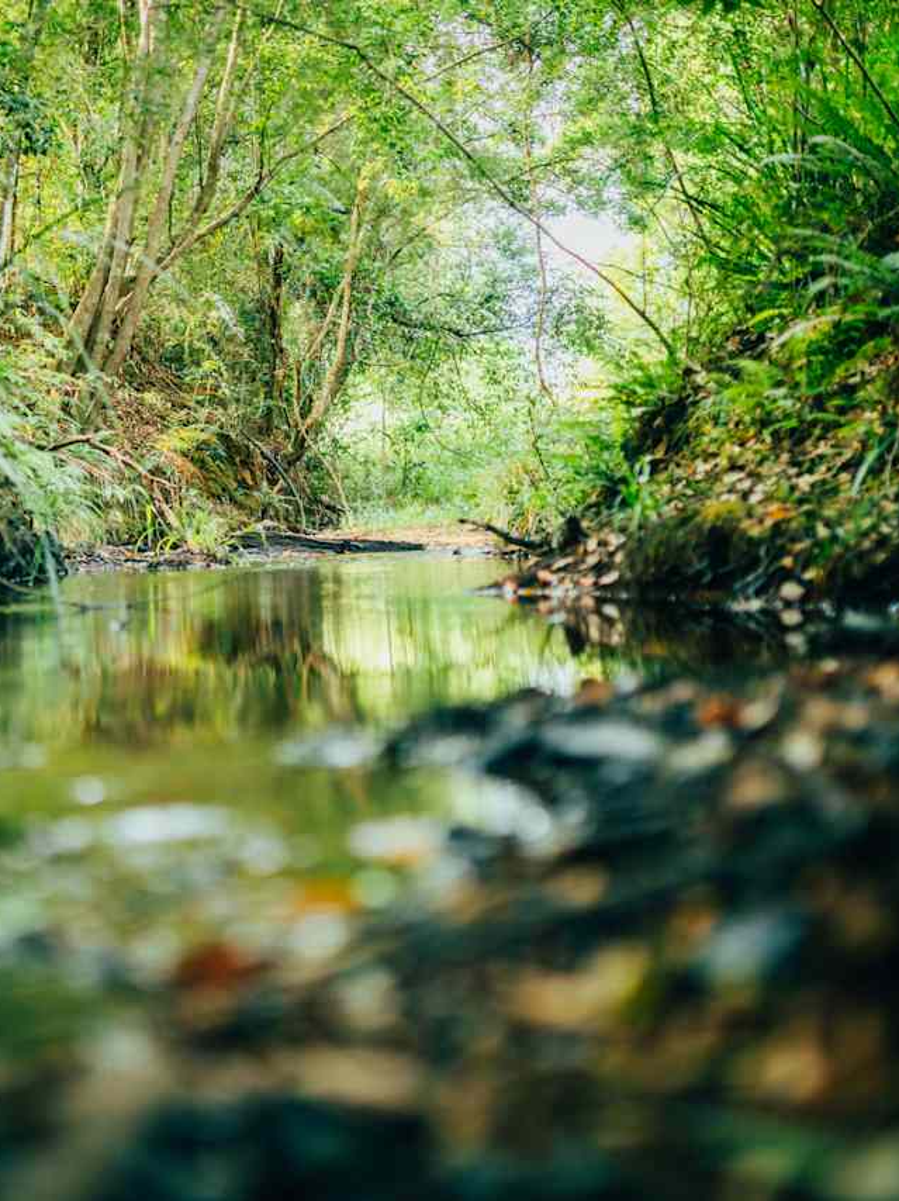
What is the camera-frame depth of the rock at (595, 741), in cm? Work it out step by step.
Opposite edges: (543, 741), (662, 741)
Real size across the view ≈ 17.7 cm
Size in pixels = 662 - 543 = 119 px
Focal length ≈ 1120 px
Depth = focal length · real size / size in pixels = 1120 · 17.7 / 119 = 166.6 cm
